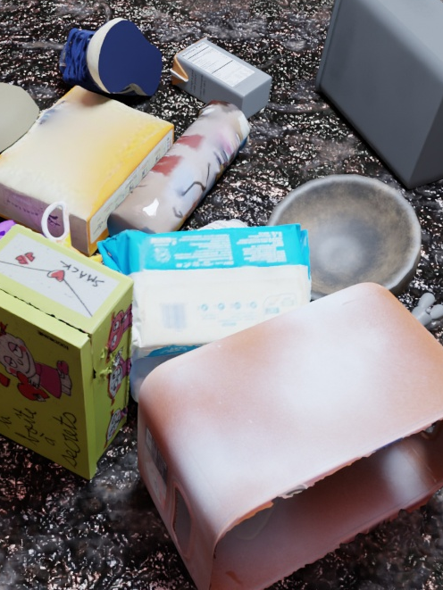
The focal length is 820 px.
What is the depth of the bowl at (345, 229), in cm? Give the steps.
Edge pixels: (269, 224), (420, 225)
True size parallel to the image plane ≈ 16.0 cm
Apparent size = √((420 - 269)² + (225 - 224)²) = 151 px
Distance from the camera = focal length × true size / apparent size = 820 × 16.0 / 151 = 86.9 cm
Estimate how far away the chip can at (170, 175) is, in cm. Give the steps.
Edge pixels: (228, 103), (114, 234)
True size parallel to the image plane ≈ 20.5 cm
Apparent size = √((228 - 114)² + (234 - 103)²) = 174 px
Distance from the camera = focal length × true size / apparent size = 820 × 20.5 / 174 = 96.6 cm
